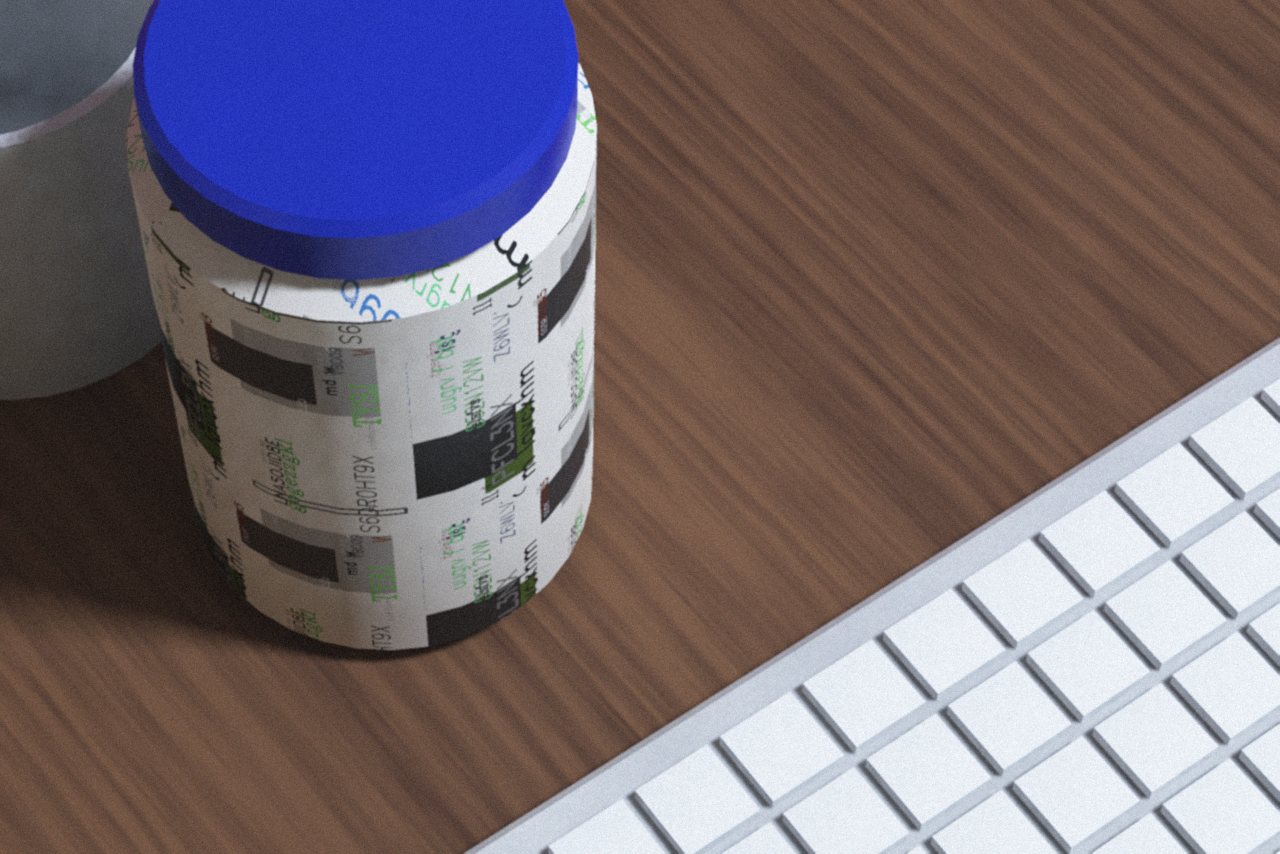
Operator: does the camera sit more than 25 cm from the jar at (374,299)
Answer in JSON.
Robot: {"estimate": true}
Operator: How far away from the viewer does the surface at (1169,289) sit? [cm] Answer in JSON.
Robot: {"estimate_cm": 63.4}
Operator: If I'm looking through this camera, how far away is the surface at (49,572)? [cm] Answer in JSON.
Robot: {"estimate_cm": 59.1}
